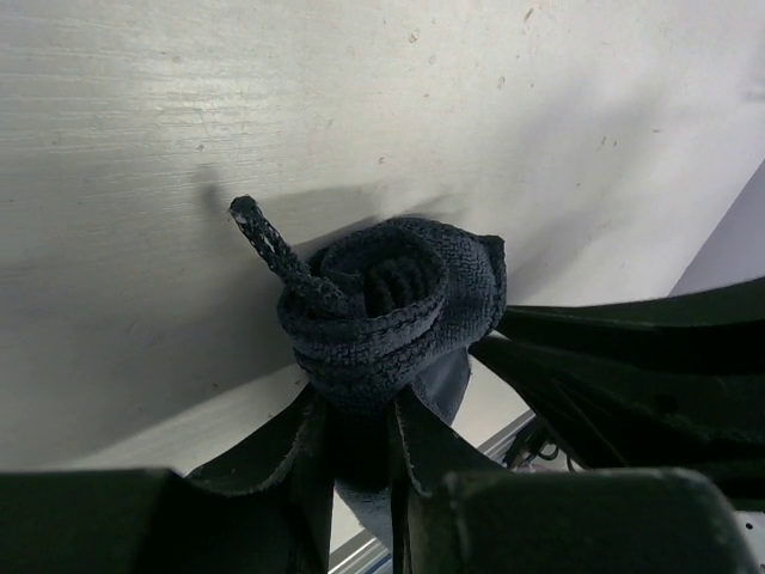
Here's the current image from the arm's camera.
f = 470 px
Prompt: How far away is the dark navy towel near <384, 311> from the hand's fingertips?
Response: ~1.4 inches

